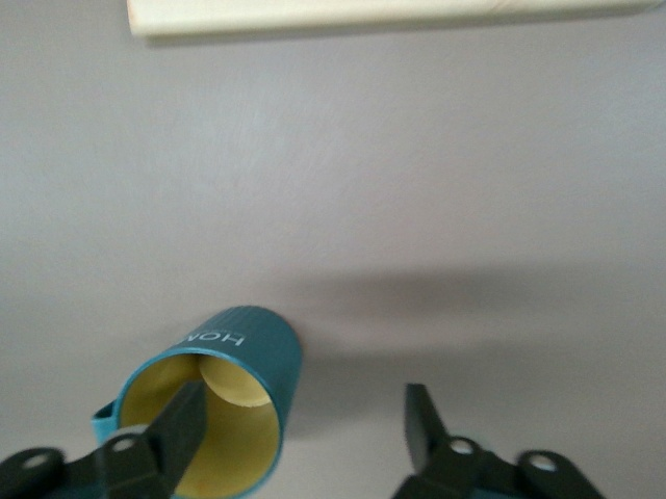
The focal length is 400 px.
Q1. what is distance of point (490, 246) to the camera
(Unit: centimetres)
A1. 26.8 centimetres

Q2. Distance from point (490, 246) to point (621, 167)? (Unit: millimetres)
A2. 98 millimetres

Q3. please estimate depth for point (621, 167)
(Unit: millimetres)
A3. 259 millimetres

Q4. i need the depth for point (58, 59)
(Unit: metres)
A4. 0.267 metres

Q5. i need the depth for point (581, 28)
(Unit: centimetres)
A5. 25.2 centimetres

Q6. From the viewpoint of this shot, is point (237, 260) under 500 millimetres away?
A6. Yes

